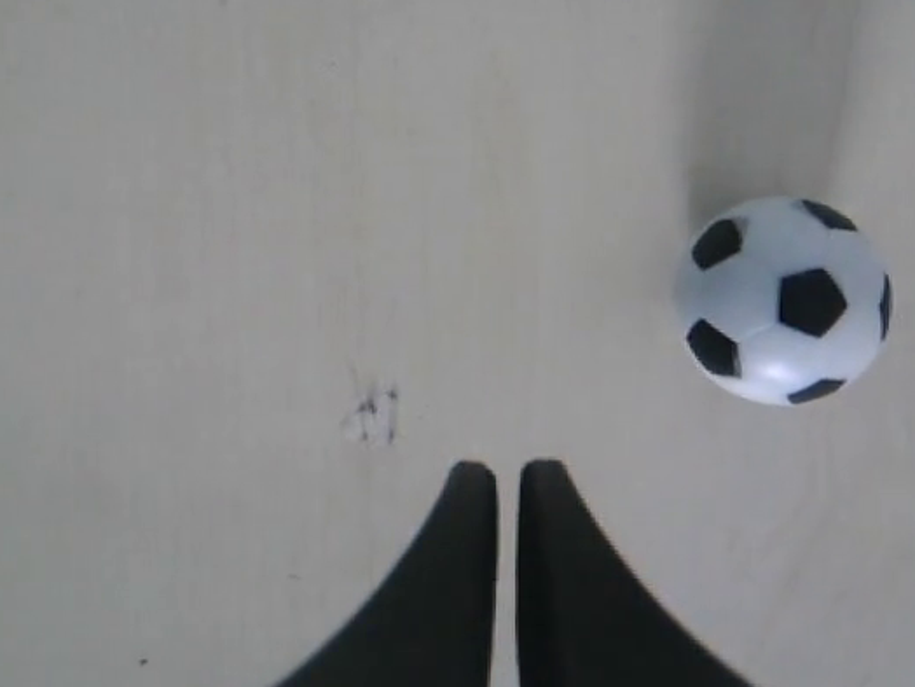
**Question:** How far are the pincers' tips from the small dark scuff at pixel (372,415)?
[a] 0.057m
[b] 0.031m
[c] 0.104m
[d] 0.193m
**Answer:** a

**Question:** To get the tool pointing straight at the ball at pixel (783,301), which way do I go and by how much?
[a] 0.042m to the left and 0.024m down
[b] 0.042m to the right and 0.024m up
[c] 0.042m to the right and 0.024m down
[d] 0.042m to the left and 0.024m up
**Answer:** b

**Question:** how far away is the ball at pixel (783,301) from the camera in this shot
[a] 0.073m
[b] 0.133m
**Answer:** b

